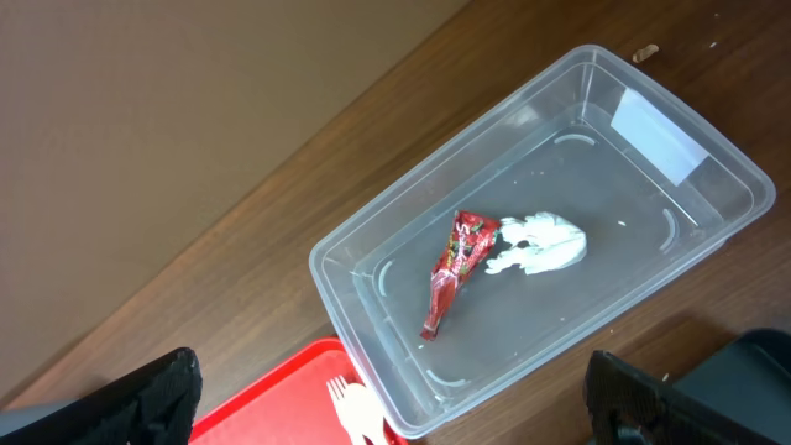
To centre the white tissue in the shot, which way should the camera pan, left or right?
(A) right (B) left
A
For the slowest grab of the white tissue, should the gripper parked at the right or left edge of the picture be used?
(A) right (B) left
B
